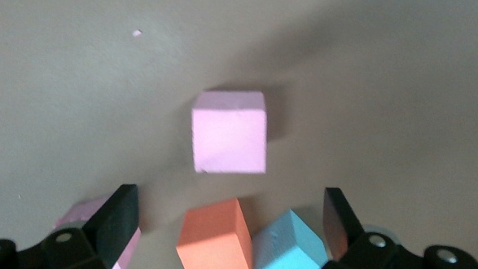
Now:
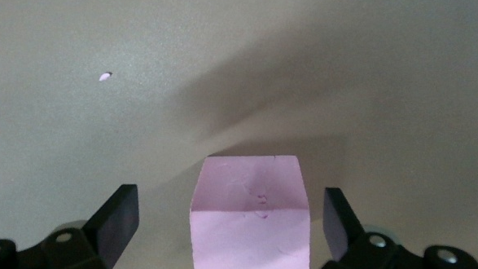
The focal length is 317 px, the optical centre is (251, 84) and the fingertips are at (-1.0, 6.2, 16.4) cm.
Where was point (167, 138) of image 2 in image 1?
[176, 77]
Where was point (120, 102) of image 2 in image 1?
[145, 51]
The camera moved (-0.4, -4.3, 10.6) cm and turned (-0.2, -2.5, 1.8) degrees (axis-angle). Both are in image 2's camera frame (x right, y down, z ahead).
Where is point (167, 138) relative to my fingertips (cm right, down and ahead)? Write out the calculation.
Same point in image 1: (176, 77)
Lens distortion: small
Corrected for the turn = (176, 77) rotated by (0.2, 2.5, -1.8) degrees = (190, 78)
Disparity in y = 78 − 138 = -60 px
Pixels from centre = 78 − 84 = -6 px
Depth = (focal length × move down − pixels from centre × move ahead) ÷ disparity = (317 × (-4.3) − (-6) × 10.6) ÷ (-60) = (-1363.1 − (-63.6)) ÷ (-60) = -1299.5 ÷ (-60) = 21.7 cm
Right of the camera = (x − centre x) × depth ÷ focal length = (167 − 251) × 21.7 ÷ 317 = -5.8 cm
Down from the camera = (y − centre y) × depth ÷ focal length = (138 − 84) × 21.7 ÷ 317 = 3.7 cm
Offset = (right, down, depth) − fingertips = (-5.8, 3.7, 21.7) − (-1.0, 6.2, 16.4) = (-4.8, -2.5, 5.3) cm
Between the fingers? no
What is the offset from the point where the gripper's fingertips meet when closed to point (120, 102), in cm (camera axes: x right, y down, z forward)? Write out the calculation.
Same point in image 1: (145, 51)
Lens distortion: small
Corrected for the turn = (145, 51) rotated by (0.2, 2.5, -1.8) degrees = (159, 53)
Disparity in y = 53 − 102 = -49 px
Pixels from centre = 53 − 84 = -31 px
Depth = (focal length × move down − pixels from centre × move ahead) ÷ disparity = (317 × (-4.3) − (-31) × 10.6) ÷ (-49) = (-1363.1 − (-328.6)) ÷ (-49) = -1034.5 ÷ (-49) = 21.1 cm
Right of the camera = (x − centre x) × depth ÷ focal length = (120 − 251) × 21.1 ÷ 317 = -8.7 cm
Down from the camera = (y − centre y) × depth ÷ focal length = (102 − 84) × 21.1 ÷ 317 = 1.2 cm
Offset = (right, down, depth) − fingertips = (-8.7, 1.2, 21.1) − (-1.0, 6.2, 16.4) = (-7.7, -5.0, 4.7) cm
Between the fingers? no
